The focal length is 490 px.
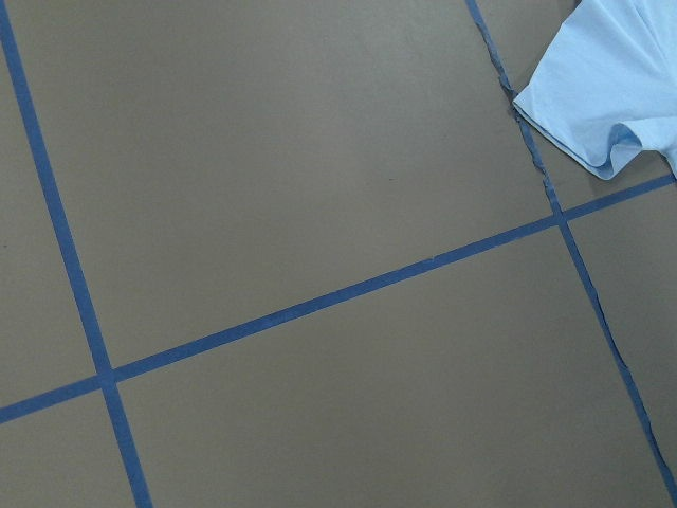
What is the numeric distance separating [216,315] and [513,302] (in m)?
0.249

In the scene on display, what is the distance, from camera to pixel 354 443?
1.233 ft

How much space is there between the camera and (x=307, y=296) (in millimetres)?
389

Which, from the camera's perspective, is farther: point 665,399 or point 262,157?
point 665,399

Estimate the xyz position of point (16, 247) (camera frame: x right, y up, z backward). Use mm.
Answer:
(-232, 7, -352)

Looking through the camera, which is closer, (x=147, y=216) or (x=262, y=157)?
(x=147, y=216)

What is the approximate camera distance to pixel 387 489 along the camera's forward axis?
0.375m

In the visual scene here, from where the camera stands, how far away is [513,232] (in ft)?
1.439

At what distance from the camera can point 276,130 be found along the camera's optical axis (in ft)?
1.343

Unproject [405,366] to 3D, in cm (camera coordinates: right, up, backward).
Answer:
(5.3, -8.8, -39.5)

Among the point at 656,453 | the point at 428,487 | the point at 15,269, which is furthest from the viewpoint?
the point at 656,453

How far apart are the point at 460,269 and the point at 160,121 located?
0.900 feet

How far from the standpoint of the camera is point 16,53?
377mm

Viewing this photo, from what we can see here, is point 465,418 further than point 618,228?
No

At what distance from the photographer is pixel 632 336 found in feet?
1.454

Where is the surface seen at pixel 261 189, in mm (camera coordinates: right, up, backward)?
(-62, 54, -397)

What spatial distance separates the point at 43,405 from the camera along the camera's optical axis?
0.337 metres

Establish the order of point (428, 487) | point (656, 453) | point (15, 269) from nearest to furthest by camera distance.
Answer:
1. point (15, 269)
2. point (428, 487)
3. point (656, 453)

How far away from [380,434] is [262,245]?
173 mm

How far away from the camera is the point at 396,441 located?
383mm

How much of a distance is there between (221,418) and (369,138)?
257 millimetres

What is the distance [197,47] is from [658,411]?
0.508 m

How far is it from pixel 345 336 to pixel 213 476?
5.48 inches
